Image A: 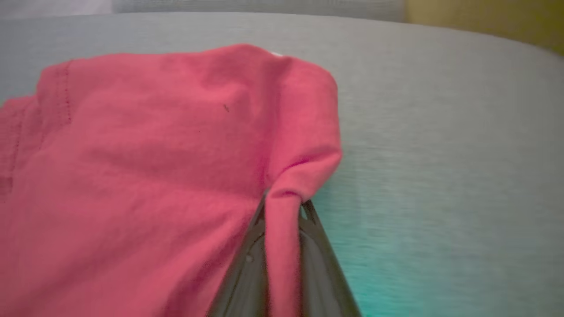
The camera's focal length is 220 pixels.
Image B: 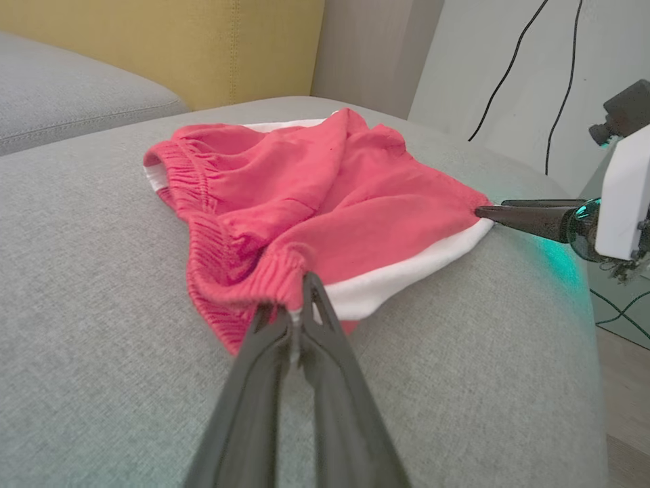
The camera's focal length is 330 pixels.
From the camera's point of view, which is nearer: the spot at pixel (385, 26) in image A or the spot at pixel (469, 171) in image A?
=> The spot at pixel (469, 171) in image A.
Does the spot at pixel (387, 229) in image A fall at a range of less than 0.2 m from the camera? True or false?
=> True.
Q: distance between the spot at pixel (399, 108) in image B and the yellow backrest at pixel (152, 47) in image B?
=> Looks like 0.59 m.
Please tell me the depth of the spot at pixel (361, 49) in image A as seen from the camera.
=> Estimated at 0.21 m.
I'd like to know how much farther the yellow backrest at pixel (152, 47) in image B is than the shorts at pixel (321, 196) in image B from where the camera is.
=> 0.41 m.
